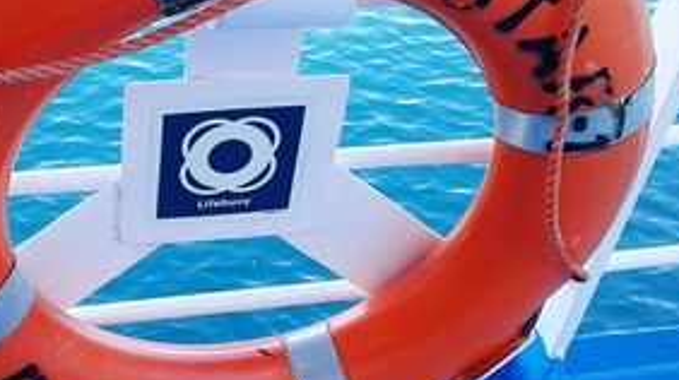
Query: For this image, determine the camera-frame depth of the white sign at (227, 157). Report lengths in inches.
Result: ~60.2 inches.
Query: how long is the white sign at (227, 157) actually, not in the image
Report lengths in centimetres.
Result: ~21.2 centimetres.
